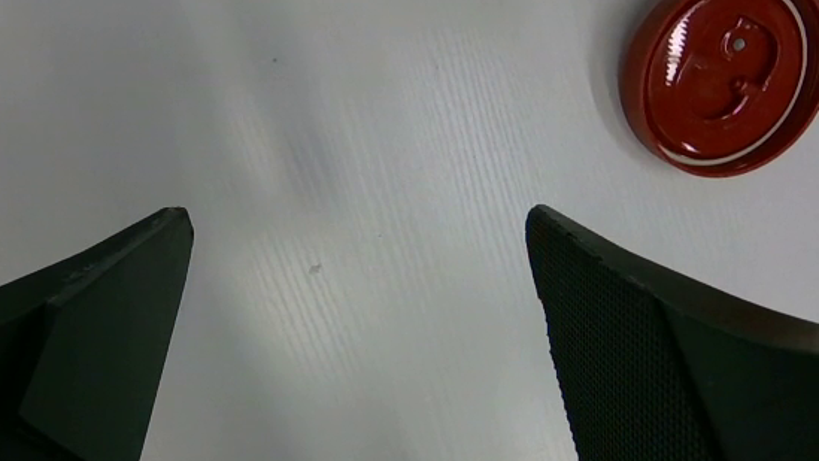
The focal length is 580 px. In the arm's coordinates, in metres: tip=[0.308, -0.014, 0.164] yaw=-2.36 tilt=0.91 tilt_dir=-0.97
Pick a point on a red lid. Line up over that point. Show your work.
Red lid: at (721, 70)
Where the gripper would land: (290, 191)
Error right in the image ≈ 0.247 m
Error up in the image ≈ 0.067 m
Image right, in the arm's axes = (cos(yaw), sin(yaw)) = (cos(-2.36), sin(-2.36)) = (-0.710, -0.704)
Image up, in the arm's axes = (-sin(yaw), cos(yaw)) = (0.704, -0.710)
Move = error right * image right + error up * image up = 0.247 * (-0.710, -0.704) + 0.067 * (0.704, -0.710) = (-0.128, -0.221) m
Goal = tip + move = (0.308, -0.014) + (-0.128, -0.221) = (0.180, -0.235) m
Distance to move = sqrt((-0.128)^2 + (-0.221)^2) = 0.255 m
Lined up before moving (within 0.02 m)? 0.255 >= 0.02, so no
